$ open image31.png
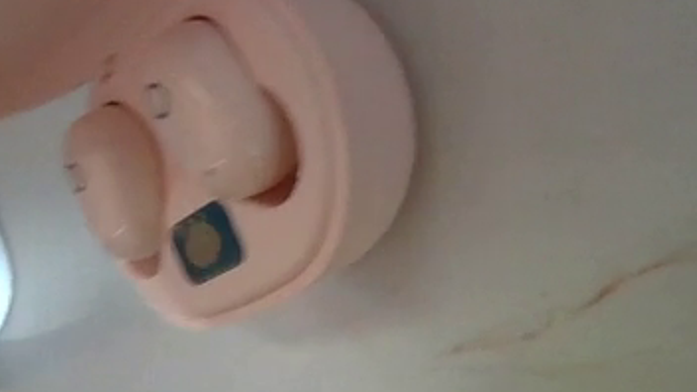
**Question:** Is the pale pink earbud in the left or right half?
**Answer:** Left

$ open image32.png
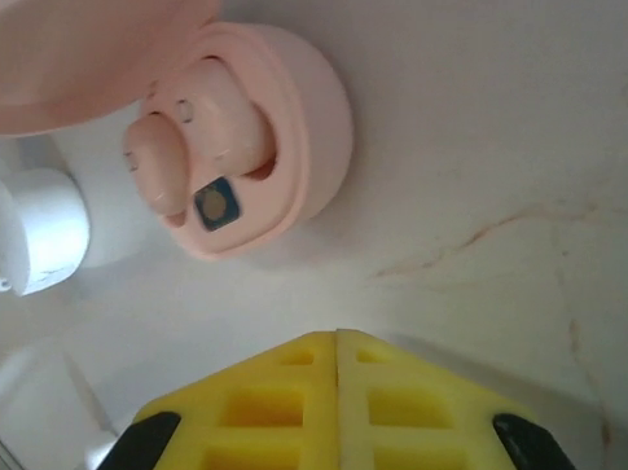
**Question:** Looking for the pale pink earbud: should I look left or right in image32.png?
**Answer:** Left

